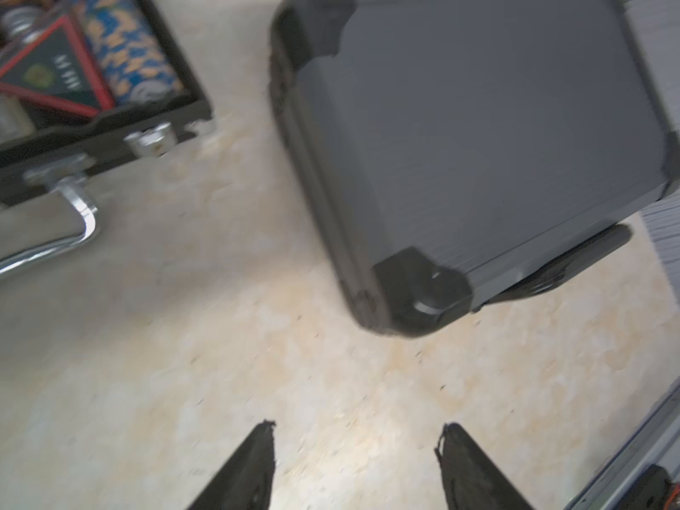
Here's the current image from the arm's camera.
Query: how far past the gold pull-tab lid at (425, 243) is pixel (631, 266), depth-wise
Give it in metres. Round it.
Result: I can't see the gold pull-tab lid here.
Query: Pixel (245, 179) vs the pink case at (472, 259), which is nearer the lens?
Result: I can't spot any pink case.
